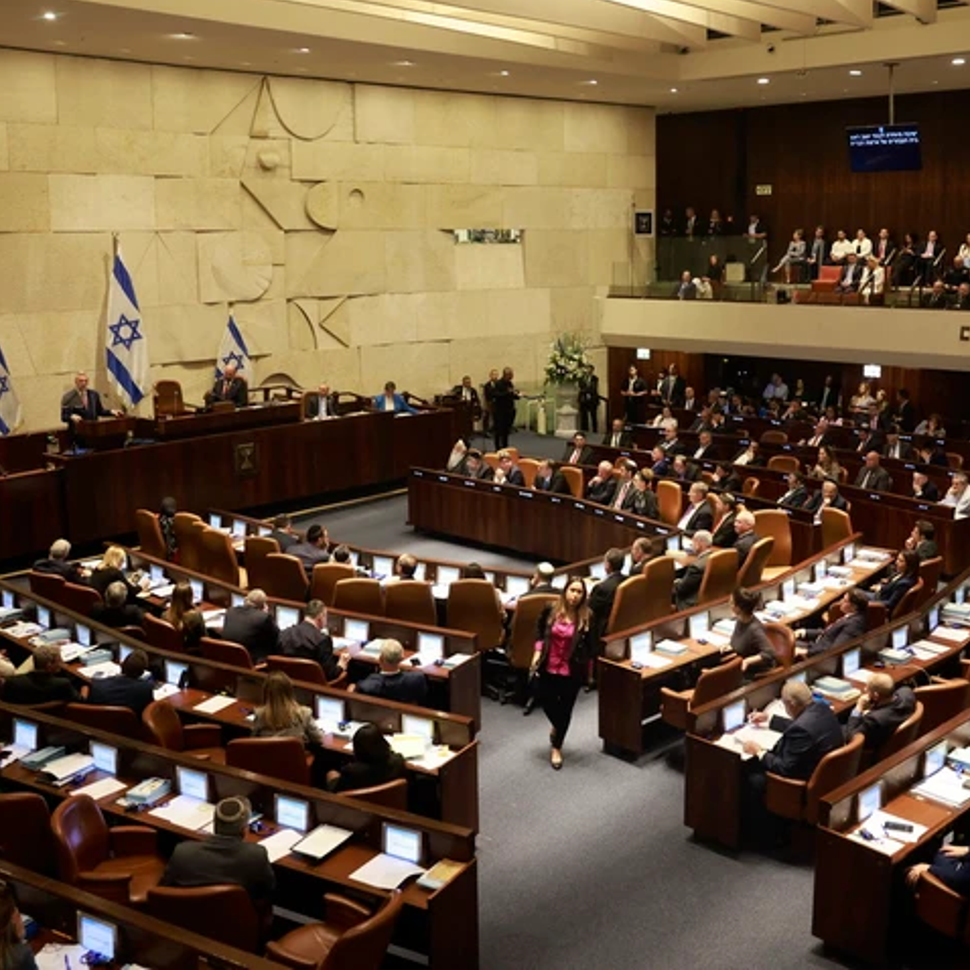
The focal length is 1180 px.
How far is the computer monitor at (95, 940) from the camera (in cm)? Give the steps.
Endpoints: (94, 916), (94, 962)
True size ≈ 18.1 cm
Apparent size = 962 − 916 = 46 px
Distance = focal length × true size ÷ apparent size = 1180 × 18.1 ÷ 46 = 464.3 cm
